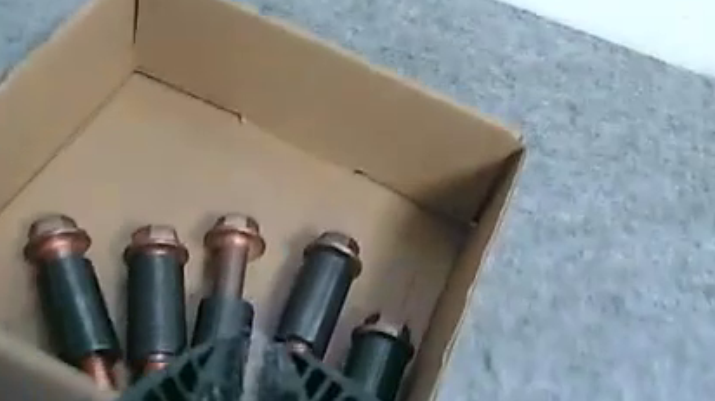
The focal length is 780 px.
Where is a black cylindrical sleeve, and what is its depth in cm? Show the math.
Pixel: (153, 308)
Endpoints: (127, 309), (184, 309)
Size in the image = 184 - 127 = 57 px
True size ≈ 1.7 cm
Depth = focal length · true size / size in the image = 780 · 1.7 / 57 = 23.3 cm
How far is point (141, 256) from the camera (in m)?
0.247
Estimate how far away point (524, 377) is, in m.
0.268
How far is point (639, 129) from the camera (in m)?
0.360
